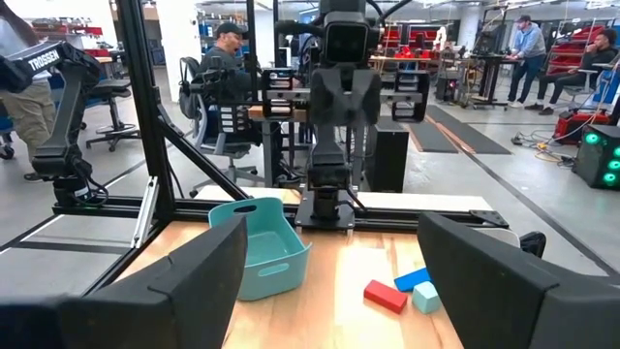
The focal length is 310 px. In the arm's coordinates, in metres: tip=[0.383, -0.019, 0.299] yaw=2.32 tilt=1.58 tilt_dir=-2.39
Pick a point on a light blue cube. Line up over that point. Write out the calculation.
Light blue cube: at (424, 299)
Spot straight below the gripper: below the picture
Offset right in the picture ≈ 0.159 m
Offset up in the picture ≈ 0.270 m
Picture right, in the arm's axes = (cos(yaw), sin(yaw)) = (cos(2.32), sin(2.32)) = (-0.681, 0.732)
Picture up, in the arm's axes = (-sin(yaw), cos(yaw)) = (-0.732, -0.681)
Move = offset right × picture right + offset up × picture up = 0.159 × (-0.681, 0.732) + 0.270 × (-0.732, -0.681) = (-0.306, -0.067) m
Goal = tip + move = (0.383, -0.019) + (-0.306, -0.067) = (0.077, -0.086) m
Distance to move = √((-0.306)² + (-0.067)²) = 0.313 m
Lined up to begin with (within 0.02 m)? 0.313 ≥ 0.02, so no
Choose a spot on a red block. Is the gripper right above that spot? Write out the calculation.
Red block: at (380, 292)
Spot straight below the gripper: below the picture
Offset right in the picture ≈ 0.100 m
Offset up in the picture ≈ 0.296 m
Picture right, in the arm's axes = (cos(yaw), sin(yaw)) = (cos(2.32), sin(2.32)) = (-0.681, 0.732)
Picture up, in the arm's axes = (-sin(yaw), cos(yaw)) = (-0.732, -0.681)
Move = offset right × picture right + offset up × picture up = 0.100 × (-0.681, 0.732) + 0.296 × (-0.732, -0.681) = (-0.285, -0.128) m
Goal = tip + move = (0.383, -0.019) + (-0.285, -0.128) = (0.098, -0.147) m
Distance to move = √((-0.285)² + (-0.128)²) = 0.312 m
Lined up (within 0.02 m)? 0.312 ≥ 0.02, so no
